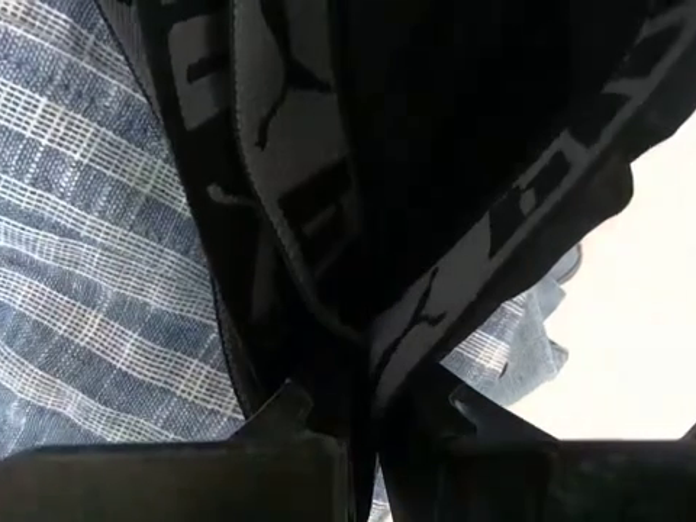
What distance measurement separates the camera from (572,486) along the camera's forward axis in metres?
0.036

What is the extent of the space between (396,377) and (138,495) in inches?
1.97

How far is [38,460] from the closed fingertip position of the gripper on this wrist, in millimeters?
81

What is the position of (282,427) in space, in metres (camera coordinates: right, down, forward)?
(-0.009, 0.022, 0.061)

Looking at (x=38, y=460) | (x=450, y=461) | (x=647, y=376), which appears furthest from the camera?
(x=647, y=376)

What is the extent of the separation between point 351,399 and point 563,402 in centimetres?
29.5

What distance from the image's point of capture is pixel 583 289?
0.290m

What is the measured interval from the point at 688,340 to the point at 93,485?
0.356 m

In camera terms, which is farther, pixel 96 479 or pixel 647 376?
pixel 647 376

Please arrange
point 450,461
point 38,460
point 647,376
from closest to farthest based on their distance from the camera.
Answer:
point 38,460 → point 450,461 → point 647,376

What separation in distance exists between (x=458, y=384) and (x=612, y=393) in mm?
296

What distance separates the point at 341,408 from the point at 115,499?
1.41 inches

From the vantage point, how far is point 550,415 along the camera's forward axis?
32.3 cm

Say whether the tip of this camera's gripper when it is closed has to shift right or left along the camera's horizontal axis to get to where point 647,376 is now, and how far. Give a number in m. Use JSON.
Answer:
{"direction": "right", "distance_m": 0.189}

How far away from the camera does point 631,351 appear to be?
0.306 m

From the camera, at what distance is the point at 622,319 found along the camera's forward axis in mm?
297

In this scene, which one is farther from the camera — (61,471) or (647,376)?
(647,376)

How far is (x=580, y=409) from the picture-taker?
321 mm

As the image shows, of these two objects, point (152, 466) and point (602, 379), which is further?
point (602, 379)

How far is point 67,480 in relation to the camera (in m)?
0.034

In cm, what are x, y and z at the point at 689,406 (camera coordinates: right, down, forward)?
(22.5, 9.6, 32.1)

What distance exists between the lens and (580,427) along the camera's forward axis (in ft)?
1.070

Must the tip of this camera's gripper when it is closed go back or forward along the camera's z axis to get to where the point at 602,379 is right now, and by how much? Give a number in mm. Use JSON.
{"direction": "forward", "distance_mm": 203}

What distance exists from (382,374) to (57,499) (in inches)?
2.21

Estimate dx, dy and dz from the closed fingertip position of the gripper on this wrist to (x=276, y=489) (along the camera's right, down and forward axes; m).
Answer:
(-0.009, -0.003, -0.074)

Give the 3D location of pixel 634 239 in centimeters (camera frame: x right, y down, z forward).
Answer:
(16.4, -1.2, 28.0)

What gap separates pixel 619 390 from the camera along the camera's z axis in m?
0.316
